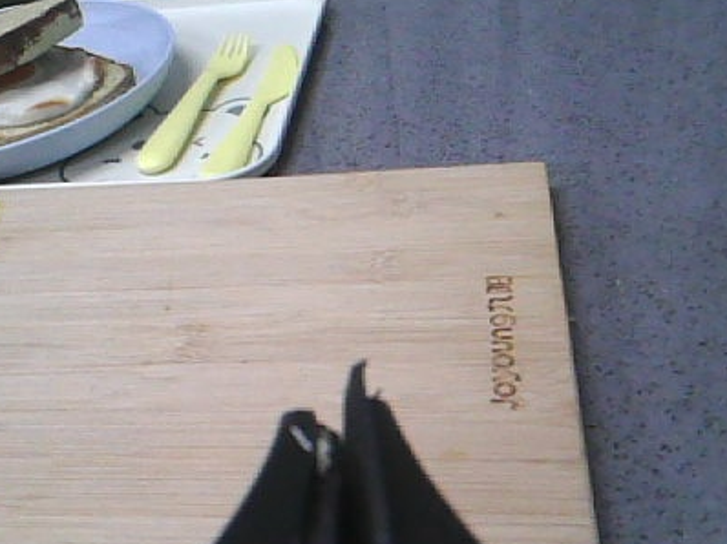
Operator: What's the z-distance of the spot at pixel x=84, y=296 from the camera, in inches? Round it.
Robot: Depth: 15 inches.
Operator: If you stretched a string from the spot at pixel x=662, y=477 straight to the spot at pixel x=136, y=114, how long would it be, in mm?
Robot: It comes to 354 millimeters.
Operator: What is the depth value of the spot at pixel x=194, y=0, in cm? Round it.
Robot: 67 centimeters.
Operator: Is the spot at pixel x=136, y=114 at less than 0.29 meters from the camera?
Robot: no
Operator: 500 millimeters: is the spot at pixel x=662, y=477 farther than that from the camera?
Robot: no
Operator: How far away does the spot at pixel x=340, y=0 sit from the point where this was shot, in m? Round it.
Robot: I'd estimate 0.66 meters.
